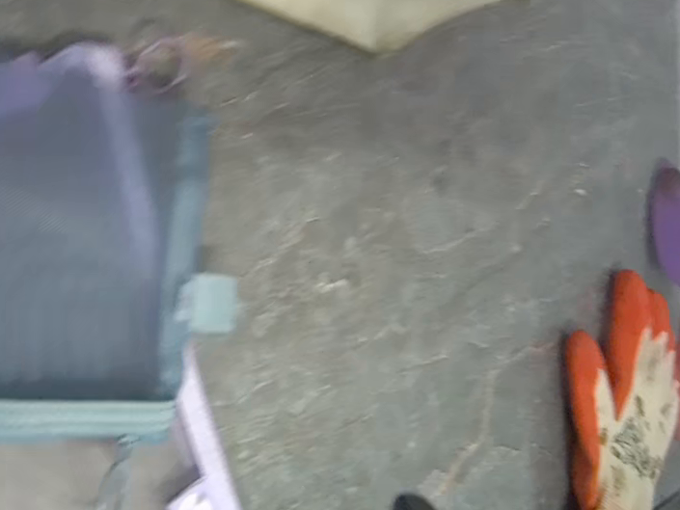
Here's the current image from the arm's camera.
**From this vantage point, how far off is the spot at column 666, row 162?**
64.3 centimetres

**Distance to the spot at column 522, row 111 exceeds distance to the spot at column 396, row 13 by how much?**
13.8 centimetres

**What depth would a depth sensor at the camera report for the spot at column 150, row 340?**
25.3 centimetres

